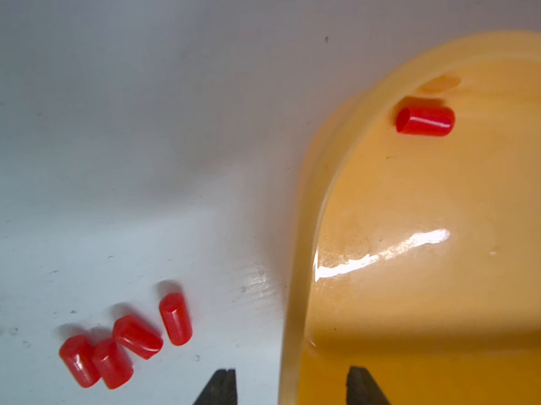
Projected onto the approach axis, the distance from the fingertips to the shallow yellow-orange plastic storage box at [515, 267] comes to 75 millimeters.
For alignment with the shallow yellow-orange plastic storage box, the direction of travel is right.
